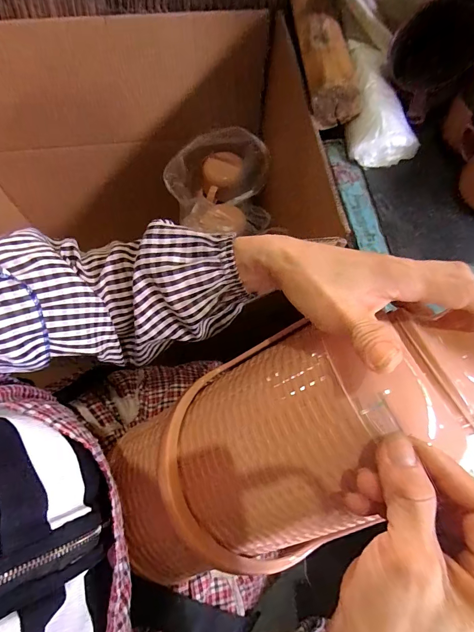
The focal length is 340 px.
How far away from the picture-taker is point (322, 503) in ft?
0.78

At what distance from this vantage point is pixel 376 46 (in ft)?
1.62

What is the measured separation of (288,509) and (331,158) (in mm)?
466

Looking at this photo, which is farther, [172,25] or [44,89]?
[44,89]

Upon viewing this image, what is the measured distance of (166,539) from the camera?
0.966 feet

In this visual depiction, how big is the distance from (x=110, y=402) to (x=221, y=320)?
205 millimetres

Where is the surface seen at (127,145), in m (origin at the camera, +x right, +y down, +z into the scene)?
(-0.266, -0.413, 0.821)

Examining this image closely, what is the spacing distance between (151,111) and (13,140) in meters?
0.33

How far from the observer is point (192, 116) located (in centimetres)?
77.3

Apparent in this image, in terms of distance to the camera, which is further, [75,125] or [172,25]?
[75,125]

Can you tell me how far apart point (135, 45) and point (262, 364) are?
2.155 ft

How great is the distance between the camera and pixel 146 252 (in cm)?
27.0

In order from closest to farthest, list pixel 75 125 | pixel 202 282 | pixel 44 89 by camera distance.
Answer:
pixel 202 282 < pixel 44 89 < pixel 75 125

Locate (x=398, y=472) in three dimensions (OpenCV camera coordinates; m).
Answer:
(0.084, 0.082, 0.182)

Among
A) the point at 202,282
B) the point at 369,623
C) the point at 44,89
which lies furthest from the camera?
the point at 44,89

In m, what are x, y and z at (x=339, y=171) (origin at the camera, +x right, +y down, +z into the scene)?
(0.147, -0.209, 0.501)

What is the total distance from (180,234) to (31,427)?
0.549ft

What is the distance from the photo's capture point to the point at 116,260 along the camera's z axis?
11.52 inches

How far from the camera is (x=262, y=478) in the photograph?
0.810ft

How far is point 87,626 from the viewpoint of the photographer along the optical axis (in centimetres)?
19.0

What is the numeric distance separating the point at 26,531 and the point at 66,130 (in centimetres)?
84.6

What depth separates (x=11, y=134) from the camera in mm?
756

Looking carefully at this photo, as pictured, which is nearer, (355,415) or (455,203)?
(355,415)
